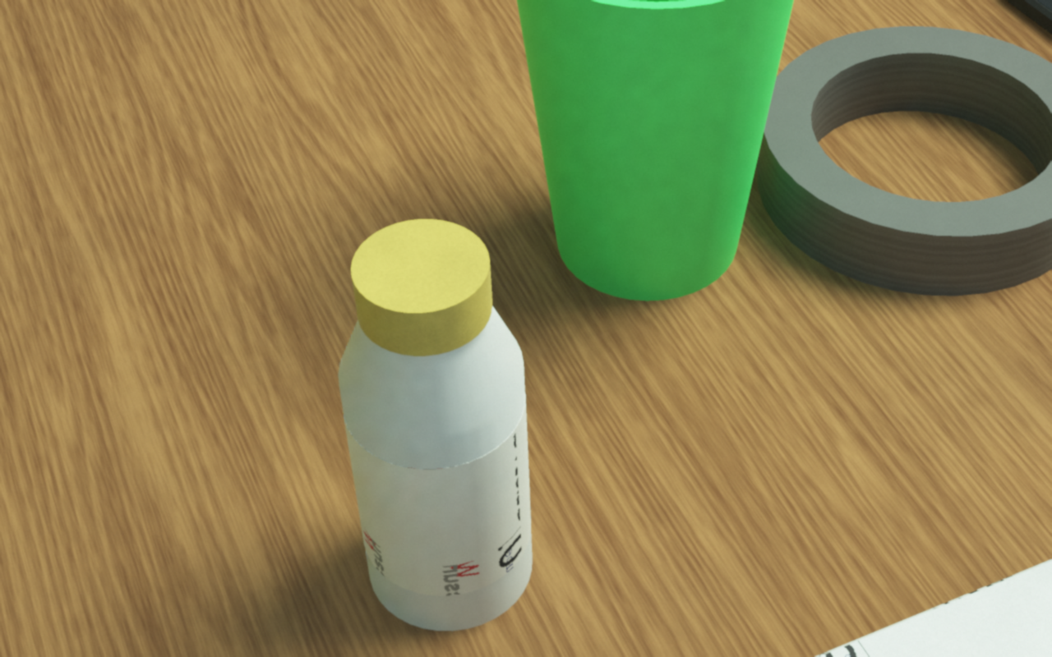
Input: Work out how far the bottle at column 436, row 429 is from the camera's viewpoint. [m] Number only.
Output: 0.362
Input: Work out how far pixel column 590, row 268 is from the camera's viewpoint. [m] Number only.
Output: 0.496
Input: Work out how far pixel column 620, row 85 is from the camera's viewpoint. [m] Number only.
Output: 0.432
